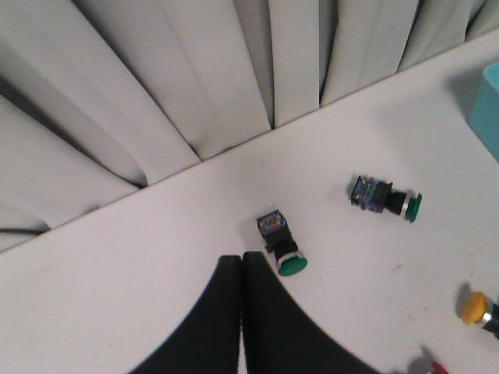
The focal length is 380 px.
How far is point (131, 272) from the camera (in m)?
0.53
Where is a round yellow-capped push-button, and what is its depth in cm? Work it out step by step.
Pixel: (475, 307)
Opposite edges: (465, 323), (483, 294)
Size in pixels = sqrt((483 - 465)^2 + (323 - 294)^2) = 34 px
Physical size: about 3.6 cm
Depth = focal length * physical size / size in pixels = 380 * 3.6 / 34 = 40.2 cm
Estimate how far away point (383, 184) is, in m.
0.48
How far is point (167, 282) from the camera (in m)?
0.52
